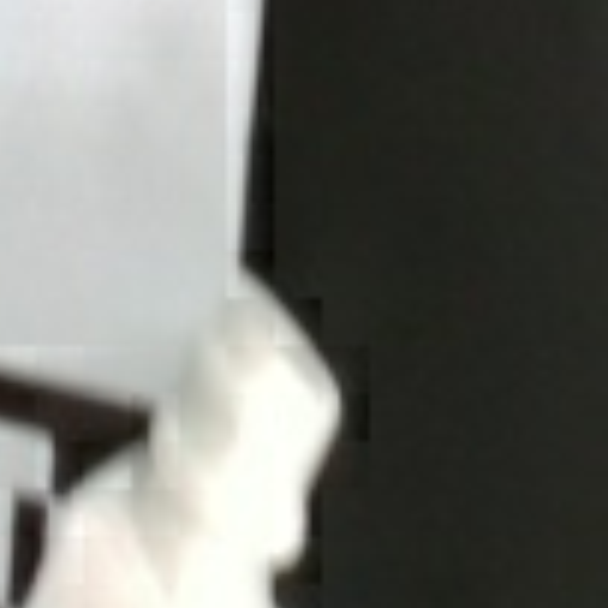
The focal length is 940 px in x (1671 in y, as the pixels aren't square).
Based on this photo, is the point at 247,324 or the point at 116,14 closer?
the point at 247,324

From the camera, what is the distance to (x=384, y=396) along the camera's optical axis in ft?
0.506

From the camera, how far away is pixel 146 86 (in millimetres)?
158

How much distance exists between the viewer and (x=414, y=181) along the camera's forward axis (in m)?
0.152

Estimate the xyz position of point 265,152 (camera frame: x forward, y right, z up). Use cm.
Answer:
(15.6, -0.6, 1.4)

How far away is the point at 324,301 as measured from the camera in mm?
155

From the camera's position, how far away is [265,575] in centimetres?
13.1

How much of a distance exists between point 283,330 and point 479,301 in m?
0.035

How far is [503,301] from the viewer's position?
151 millimetres

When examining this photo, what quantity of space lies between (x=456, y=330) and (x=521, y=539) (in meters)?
0.022

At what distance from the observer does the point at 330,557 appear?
15.7 cm

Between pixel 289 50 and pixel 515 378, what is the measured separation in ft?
0.156

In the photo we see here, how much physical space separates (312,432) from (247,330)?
1.2 cm

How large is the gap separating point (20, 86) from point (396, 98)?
0.063 m

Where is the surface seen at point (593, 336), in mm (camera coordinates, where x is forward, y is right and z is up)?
(148, 46, -3)

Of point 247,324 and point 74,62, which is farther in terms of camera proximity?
point 74,62

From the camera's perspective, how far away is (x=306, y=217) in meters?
0.155

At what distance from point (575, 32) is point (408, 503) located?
51 millimetres

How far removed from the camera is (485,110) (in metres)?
0.150

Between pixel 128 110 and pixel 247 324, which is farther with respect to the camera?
pixel 128 110

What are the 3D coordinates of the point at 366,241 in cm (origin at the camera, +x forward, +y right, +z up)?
(15.4, 1.0, 0.6)
